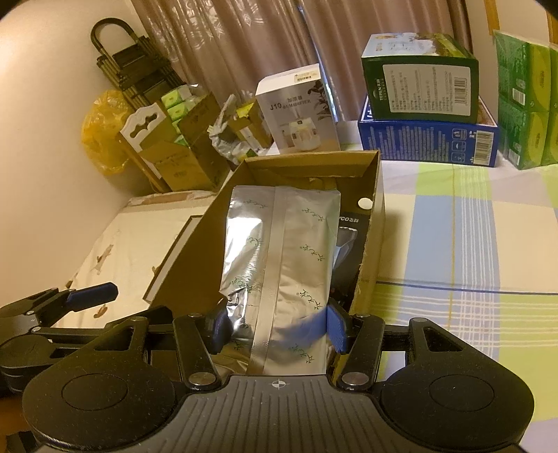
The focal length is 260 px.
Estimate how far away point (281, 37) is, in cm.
111.5
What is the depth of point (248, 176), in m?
0.403
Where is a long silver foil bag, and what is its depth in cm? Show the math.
Pixel: (281, 231)
Edges: (222, 276), (329, 285)
Apparent size = √((329 - 222)² + (285 - 276)²) = 107 px
Actual size ≈ 5.6 cm
Depth = focal length × actual size / apparent size = 260 × 5.6 / 107 = 13.6 cm
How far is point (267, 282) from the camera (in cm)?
13.1
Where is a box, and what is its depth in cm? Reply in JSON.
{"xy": [417, 76], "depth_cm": 30.8}
